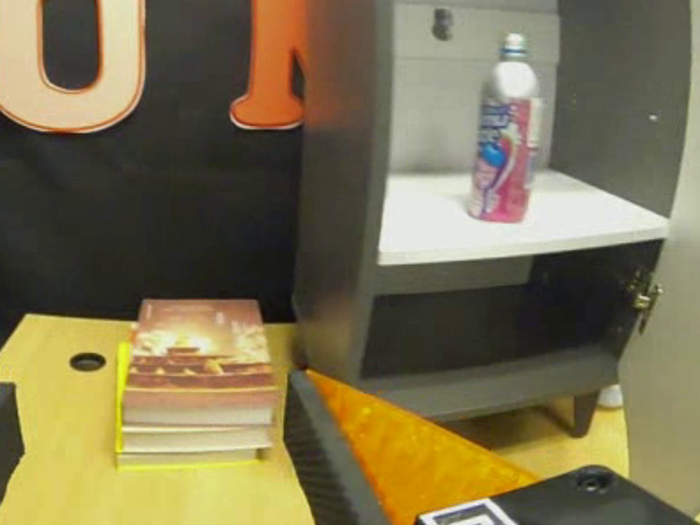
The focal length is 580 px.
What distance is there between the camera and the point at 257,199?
90.4 cm

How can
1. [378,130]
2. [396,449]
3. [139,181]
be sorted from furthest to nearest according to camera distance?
[139,181], [378,130], [396,449]

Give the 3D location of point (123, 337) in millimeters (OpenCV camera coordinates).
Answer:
(-369, 157, 893)

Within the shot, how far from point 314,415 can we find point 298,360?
0.748 meters

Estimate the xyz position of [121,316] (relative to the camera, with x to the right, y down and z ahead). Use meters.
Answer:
(-0.401, 0.123, 0.956)

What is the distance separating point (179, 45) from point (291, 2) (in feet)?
0.630

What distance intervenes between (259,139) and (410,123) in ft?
0.853

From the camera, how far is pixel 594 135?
703 mm

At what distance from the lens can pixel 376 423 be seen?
0.141 metres

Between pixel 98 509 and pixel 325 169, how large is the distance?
1.626ft

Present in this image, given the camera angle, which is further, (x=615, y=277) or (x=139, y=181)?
(x=139, y=181)

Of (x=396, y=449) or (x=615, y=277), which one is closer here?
(x=396, y=449)

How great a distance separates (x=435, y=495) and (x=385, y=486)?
0.011m

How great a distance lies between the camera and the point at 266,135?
0.860 m

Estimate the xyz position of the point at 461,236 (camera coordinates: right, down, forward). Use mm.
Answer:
(103, -22, 514)

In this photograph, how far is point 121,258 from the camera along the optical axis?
0.908 meters

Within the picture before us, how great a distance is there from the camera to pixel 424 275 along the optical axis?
80.1cm

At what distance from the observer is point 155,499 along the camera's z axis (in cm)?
56.2

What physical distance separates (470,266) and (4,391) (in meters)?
0.732

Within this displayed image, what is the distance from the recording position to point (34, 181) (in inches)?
32.15

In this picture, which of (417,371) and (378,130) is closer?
(378,130)

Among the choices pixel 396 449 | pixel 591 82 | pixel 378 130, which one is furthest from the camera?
pixel 591 82

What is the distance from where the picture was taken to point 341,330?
54.2cm
